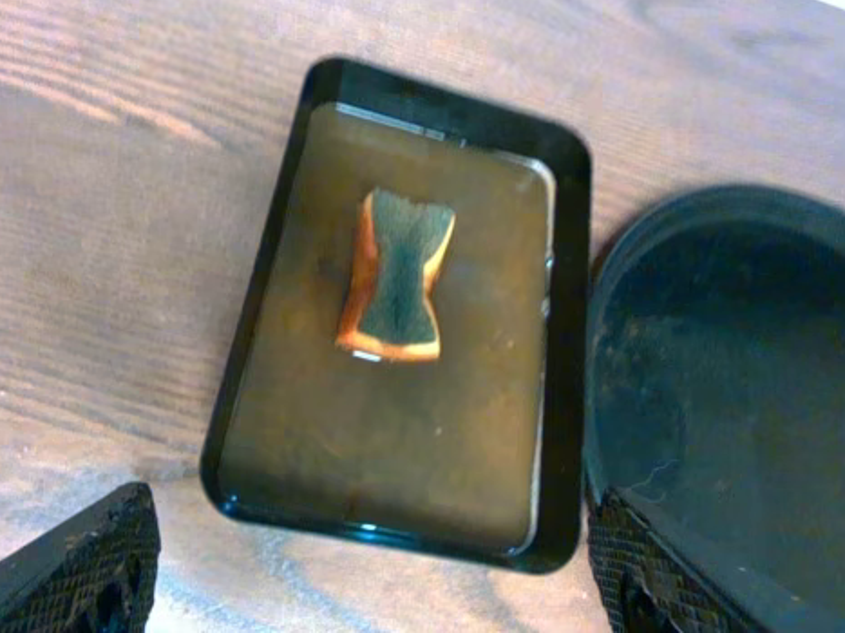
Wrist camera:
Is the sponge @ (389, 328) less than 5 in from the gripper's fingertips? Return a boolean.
false
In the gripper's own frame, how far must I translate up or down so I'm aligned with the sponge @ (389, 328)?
down 2.9 in
